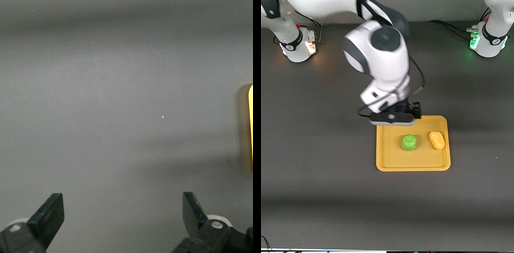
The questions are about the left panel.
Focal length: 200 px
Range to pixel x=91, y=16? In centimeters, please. 52.5 centimeters.
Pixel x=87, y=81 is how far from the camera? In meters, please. Depth: 0.548 meters.
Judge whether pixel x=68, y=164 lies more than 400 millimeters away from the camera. yes
